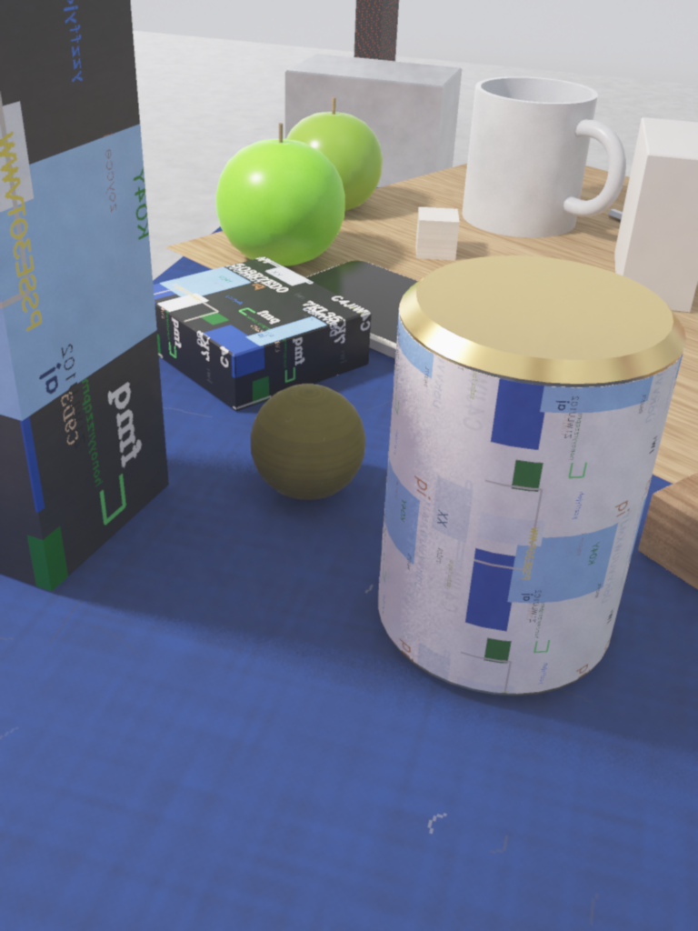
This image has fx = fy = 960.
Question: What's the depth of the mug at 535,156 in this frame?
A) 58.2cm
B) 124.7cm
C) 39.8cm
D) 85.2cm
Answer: A) 58.2cm

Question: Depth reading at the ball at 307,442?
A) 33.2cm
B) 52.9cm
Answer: A) 33.2cm

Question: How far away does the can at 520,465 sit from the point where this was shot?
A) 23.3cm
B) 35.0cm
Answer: A) 23.3cm

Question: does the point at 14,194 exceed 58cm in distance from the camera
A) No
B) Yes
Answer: A) No

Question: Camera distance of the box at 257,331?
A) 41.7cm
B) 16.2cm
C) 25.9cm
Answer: A) 41.7cm

